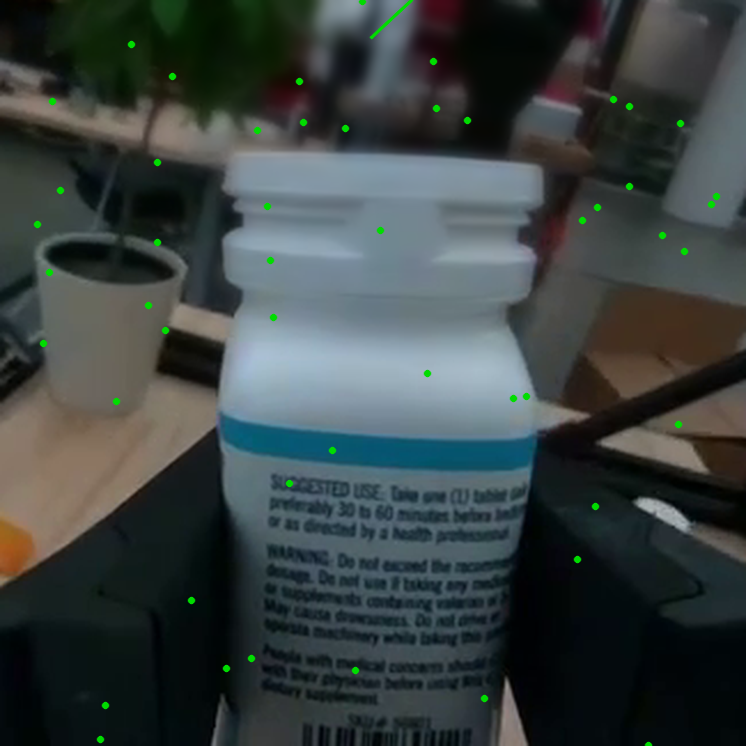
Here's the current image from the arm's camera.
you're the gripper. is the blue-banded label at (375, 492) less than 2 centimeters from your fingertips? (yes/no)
No.
